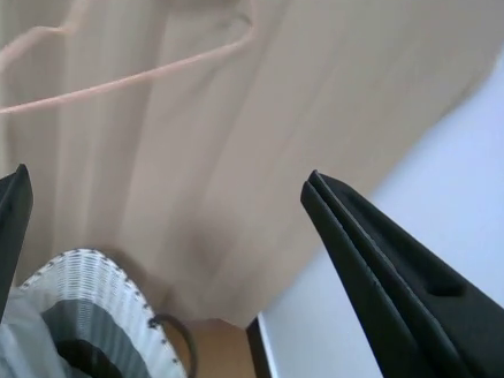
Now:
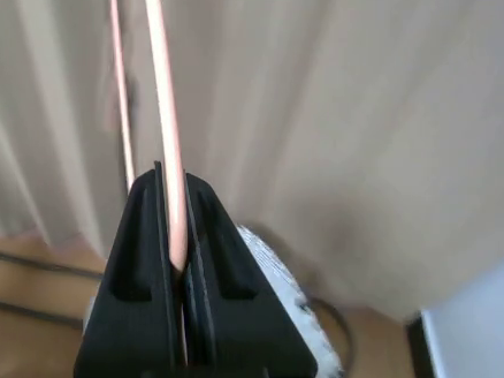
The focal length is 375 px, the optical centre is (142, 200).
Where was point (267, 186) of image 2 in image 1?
[118, 210]
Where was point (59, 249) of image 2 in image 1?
out of view
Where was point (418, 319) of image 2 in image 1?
[254, 323]
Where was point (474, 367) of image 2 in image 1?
[295, 357]
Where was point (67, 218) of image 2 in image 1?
out of view
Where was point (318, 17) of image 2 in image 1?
[149, 50]
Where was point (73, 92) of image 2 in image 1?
out of view
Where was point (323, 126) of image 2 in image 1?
[163, 151]
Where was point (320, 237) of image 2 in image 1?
[170, 257]
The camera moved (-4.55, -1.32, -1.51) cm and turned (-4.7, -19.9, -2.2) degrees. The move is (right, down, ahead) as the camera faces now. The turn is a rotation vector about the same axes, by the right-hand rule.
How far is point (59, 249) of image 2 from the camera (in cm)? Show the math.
Match in image 1: out of view, so can't triangulate
Depth ~ 125.0 cm
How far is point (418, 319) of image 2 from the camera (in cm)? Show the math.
Match in image 1: (254, 323)
Lens distortion: small
Without the rotation = (254, 323) rotated by (4.7, 19.9, 2.2) degrees = (409, 316)
Parallax in x = 409 - 418 = -9 px, too small to triangulate
Depth ~ 110.5 cm
